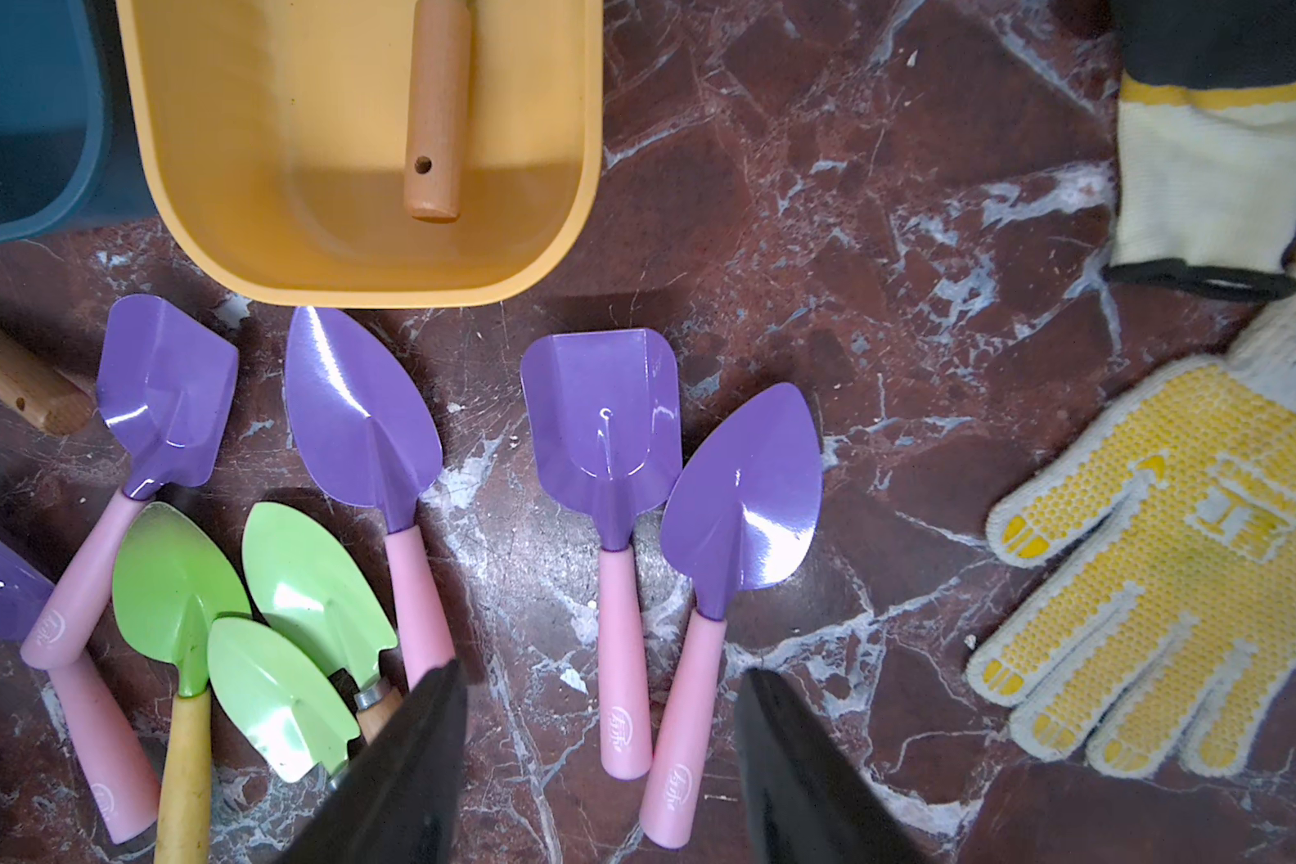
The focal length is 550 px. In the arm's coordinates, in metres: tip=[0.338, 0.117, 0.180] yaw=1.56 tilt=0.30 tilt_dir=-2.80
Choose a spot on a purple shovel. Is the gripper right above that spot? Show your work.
Purple shovel: at (602, 398)
Spot straight below the gripper: (639, 428)
Gap right in the image ≈ -0.017 m
Gap up in the image ≈ 0.013 m
Image right, in the arm's axes = (cos(yaw), sin(yaw)) = (cos(1.56), sin(1.56)) = (0.011, 1.000)
Image up, in the arm's axes = (-sin(yaw), cos(yaw)) = (-1.000, 0.011)
Move = gap right × image right + gap up × image up = -0.017 × (0.011, 1.000) + 0.013 × (-1.000, 0.011) = (-0.013, -0.017) m
Target = tip + move = (0.338, 0.117) + (-0.013, -0.017) = (0.325, 0.100) m
Length of the move = √((-0.013)² + (-0.017)²) = 0.021 m
Lined up (within 0.02 m)? 0.021 ≥ 0.02, so no
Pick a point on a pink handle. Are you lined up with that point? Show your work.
Pink handle: at (56, 641)
Spot straight below the gripper: (639, 428)
Gap right in the image ≈ -0.301 m
Gap up in the image ≈ -0.114 m
Image right, in the arm's axes = (cos(yaw), sin(yaw)) = (cos(1.56), sin(1.56)) = (0.011, 1.000)
Image up, in the arm's axes = (-sin(yaw), cos(yaw)) = (-1.000, 0.011)
Move = gap right × image right + gap up × image up = -0.301 × (0.011, 1.000) + (-0.114) × (-1.000, 0.011) = (0.111, -0.302) m
Target = tip + move = (0.338, 0.117) + (0.111, -0.302) = (0.449, -0.185) m
Length of the move = √(0.111² + (-0.302)²) = 0.322 m
Lined up (within 0.02 m)? 0.322 ≥ 0.02, so no
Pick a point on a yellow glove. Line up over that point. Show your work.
Yellow glove: at (1224, 483)
Spot straight below the gripper: (639, 428)
Gap right in the image ≈ 0.250 m
Gap up in the image ≈ -0.014 m
Image right, in the arm's axes = (cos(yaw), sin(yaw)) = (cos(1.56), sin(1.56)) = (0.011, 1.000)
Image up, in the arm's axes = (-sin(yaw), cos(yaw)) = (-1.000, 0.011)
Move = gap right × image right + gap up × image up = 0.250 × (0.011, 1.000) + (-0.014) × (-1.000, 0.011) = (0.017, 0.250) m
Target = tip + move = (0.338, 0.117) + (0.017, 0.250) = (0.355, 0.367) m
Length of the move = √(0.017² + 0.250²) = 0.251 m
Already lined up (within 0.02 m)? 0.251 ≥ 0.02, so no
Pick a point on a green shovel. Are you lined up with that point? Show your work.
Green shovel: at (177, 582)
Spot straight below the gripper: (639, 428)
Gap right in the image ≈ -0.247 m
Gap up in the image ≈ -0.091 m
Image right, in the arm's axes = (cos(yaw), sin(yaw)) = (cos(1.56), sin(1.56)) = (0.011, 1.000)
Image up, in the arm's axes = (-sin(yaw), cos(yaw)) = (-1.000, 0.011)
Move = gap right × image right + gap up × image up = -0.247 × (0.011, 1.000) + (-0.091) × (-1.000, 0.011) = (0.088, -0.248) m
Target = tip + move = (0.338, 0.117) + (0.088, -0.248) = (0.426, -0.131) m
Length of the move = √(0.088² + (-0.248)²) = 0.263 m
Lined up (within 0.02 m)? 0.263 ≥ 0.02, so no
